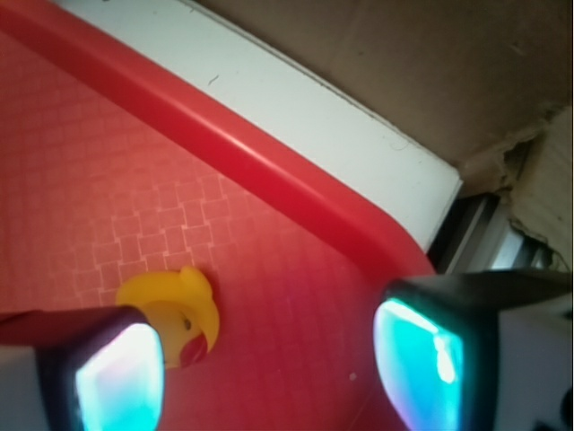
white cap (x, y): White cap not visible
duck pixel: (175, 311)
